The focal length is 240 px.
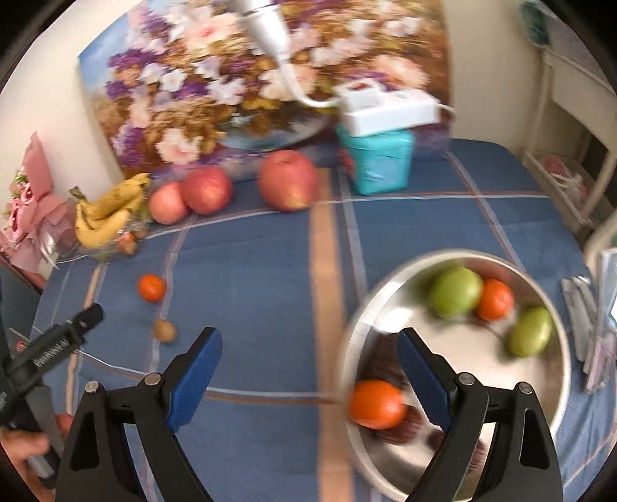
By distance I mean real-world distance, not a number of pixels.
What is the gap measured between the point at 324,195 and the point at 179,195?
0.726ft

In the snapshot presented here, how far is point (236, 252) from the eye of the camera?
0.277 m

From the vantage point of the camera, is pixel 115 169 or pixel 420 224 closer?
pixel 420 224

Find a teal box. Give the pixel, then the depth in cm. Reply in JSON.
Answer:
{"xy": [380, 164], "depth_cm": 25.4}

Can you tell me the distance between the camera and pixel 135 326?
24.8 centimetres

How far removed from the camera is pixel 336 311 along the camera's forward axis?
0.706ft

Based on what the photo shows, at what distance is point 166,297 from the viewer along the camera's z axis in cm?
26.4

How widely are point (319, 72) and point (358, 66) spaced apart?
0.175 ft

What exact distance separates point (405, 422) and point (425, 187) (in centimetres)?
28.5

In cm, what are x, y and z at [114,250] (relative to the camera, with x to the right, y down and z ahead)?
(-34.2, -2.7, 31.7)

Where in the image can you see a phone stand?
(590, 309)

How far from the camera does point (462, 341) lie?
179 millimetres

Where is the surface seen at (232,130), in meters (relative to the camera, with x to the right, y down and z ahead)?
(-0.111, -0.200, 0.299)

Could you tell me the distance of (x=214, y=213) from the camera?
32.6cm

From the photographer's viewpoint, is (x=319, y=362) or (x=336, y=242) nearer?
(x=319, y=362)

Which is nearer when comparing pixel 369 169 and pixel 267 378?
pixel 267 378

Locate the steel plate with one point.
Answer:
(555, 309)

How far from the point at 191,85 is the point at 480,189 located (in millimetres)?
451

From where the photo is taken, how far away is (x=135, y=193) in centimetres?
28.4

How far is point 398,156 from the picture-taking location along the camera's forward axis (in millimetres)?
247
